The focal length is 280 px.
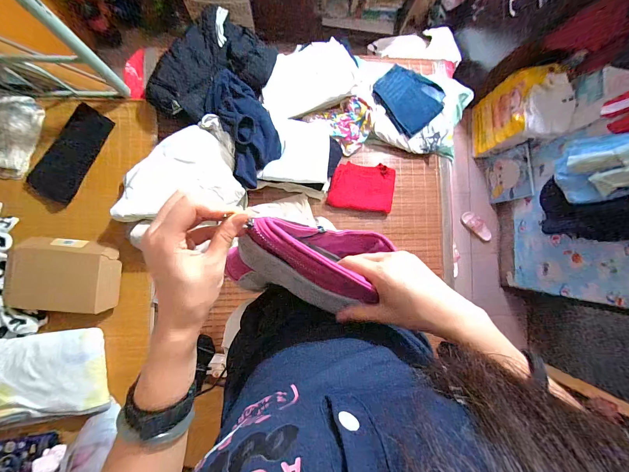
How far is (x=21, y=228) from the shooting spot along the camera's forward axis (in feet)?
4.124

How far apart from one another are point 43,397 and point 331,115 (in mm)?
1780

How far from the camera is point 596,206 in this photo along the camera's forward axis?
4.049 ft

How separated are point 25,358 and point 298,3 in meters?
2.265

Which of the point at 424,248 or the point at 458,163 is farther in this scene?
the point at 458,163

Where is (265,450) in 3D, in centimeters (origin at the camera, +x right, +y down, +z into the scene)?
(-2.6, 11.5, 15.2)

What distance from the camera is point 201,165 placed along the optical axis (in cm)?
119.8

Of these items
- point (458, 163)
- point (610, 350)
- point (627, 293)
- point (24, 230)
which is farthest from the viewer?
point (458, 163)

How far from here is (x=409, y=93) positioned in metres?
1.306

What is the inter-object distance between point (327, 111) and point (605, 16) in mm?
1128

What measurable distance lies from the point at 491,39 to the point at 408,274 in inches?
72.64

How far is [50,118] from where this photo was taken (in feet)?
3.975

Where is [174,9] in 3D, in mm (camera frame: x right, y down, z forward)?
(-791, -1277, 1609)

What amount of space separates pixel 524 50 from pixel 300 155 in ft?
4.061

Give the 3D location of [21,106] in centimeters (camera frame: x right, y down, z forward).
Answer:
(-121.3, -53.8, 118.0)

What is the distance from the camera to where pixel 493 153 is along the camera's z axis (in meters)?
1.702

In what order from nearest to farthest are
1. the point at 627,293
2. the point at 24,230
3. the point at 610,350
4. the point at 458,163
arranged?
the point at 627,293, the point at 24,230, the point at 610,350, the point at 458,163

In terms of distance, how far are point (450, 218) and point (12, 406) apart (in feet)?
6.962

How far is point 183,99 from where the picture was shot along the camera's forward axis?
118.9 cm

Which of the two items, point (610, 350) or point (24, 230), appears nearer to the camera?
point (24, 230)

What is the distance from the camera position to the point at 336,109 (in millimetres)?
1331

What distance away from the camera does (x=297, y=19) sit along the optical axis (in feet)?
5.736

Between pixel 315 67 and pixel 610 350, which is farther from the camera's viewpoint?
pixel 610 350
